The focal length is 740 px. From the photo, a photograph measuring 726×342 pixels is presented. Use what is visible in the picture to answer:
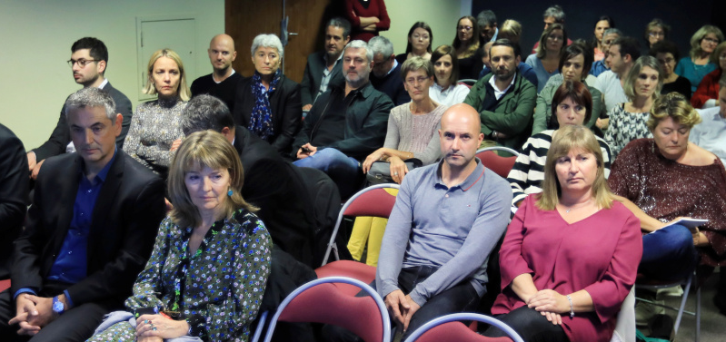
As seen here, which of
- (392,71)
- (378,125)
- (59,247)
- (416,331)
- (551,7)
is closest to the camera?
(416,331)

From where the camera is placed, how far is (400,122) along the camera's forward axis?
4490 millimetres

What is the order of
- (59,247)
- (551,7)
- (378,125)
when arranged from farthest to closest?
(551,7)
(378,125)
(59,247)

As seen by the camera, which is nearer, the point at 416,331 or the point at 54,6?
the point at 416,331

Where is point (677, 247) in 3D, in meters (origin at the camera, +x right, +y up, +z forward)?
(1.33, -0.32, 3.21)

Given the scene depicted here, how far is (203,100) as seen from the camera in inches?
121

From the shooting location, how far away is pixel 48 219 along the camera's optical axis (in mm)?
2774

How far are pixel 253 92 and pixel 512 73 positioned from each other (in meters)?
1.74

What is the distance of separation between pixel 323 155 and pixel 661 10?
594cm

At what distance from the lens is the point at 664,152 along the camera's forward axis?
363cm

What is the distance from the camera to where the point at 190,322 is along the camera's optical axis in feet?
7.78

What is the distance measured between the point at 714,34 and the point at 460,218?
16.9ft

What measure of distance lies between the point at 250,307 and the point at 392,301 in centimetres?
60

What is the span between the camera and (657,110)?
11.8 feet

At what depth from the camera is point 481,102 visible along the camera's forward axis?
16.4 ft

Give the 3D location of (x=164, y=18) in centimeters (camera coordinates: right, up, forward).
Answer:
(-161, 124, 591)

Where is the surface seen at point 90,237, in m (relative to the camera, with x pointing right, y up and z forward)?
(-1.01, -0.25, 2.70)

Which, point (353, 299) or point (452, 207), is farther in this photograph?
point (452, 207)

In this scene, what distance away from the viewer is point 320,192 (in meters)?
3.32

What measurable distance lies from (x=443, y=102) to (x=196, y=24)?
2.39 m

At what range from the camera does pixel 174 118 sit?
4137mm

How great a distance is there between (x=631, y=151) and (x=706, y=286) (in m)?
1.26

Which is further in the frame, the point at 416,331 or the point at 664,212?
the point at 664,212
